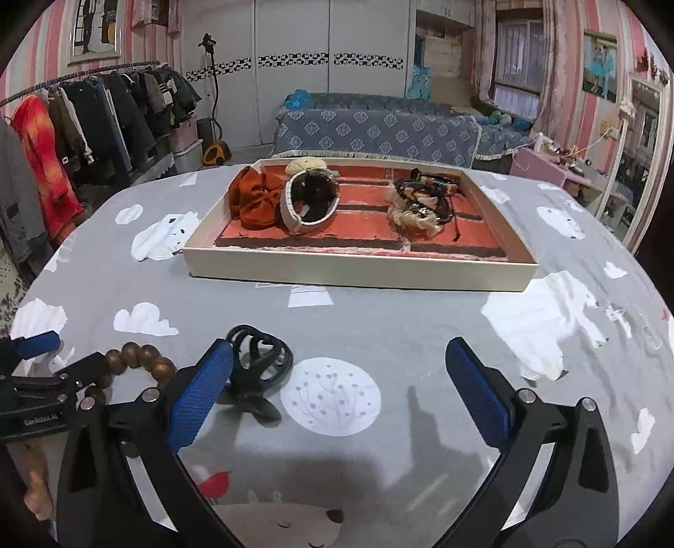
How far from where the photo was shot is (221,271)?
217mm

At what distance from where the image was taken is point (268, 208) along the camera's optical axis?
0.277 m

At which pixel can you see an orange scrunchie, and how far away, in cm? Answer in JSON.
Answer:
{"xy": [253, 202], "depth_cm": 27.4}

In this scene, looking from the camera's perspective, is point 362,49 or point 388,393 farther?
point 362,49

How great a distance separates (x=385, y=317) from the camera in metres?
0.194

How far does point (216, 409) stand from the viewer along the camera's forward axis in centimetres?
13.5

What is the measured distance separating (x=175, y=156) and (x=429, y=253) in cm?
280.3

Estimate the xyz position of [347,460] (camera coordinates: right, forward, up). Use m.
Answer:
(0.006, 0.115, -0.106)

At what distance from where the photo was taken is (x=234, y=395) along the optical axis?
5.07 inches

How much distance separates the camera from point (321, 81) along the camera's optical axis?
2.665 meters

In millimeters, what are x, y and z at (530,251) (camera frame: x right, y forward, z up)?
(189, 203, 16)

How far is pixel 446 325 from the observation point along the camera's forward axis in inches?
7.31

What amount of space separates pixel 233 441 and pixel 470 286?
0.217 meters

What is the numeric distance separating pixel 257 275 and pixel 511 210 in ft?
1.204

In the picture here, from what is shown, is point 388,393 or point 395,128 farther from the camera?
point 395,128

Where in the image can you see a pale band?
(310,202)

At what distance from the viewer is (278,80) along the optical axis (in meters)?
2.591

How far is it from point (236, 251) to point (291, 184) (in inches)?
4.07

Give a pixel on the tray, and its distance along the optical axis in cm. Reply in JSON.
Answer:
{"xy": [358, 276], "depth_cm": 20.8}

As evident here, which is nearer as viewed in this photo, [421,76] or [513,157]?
[513,157]
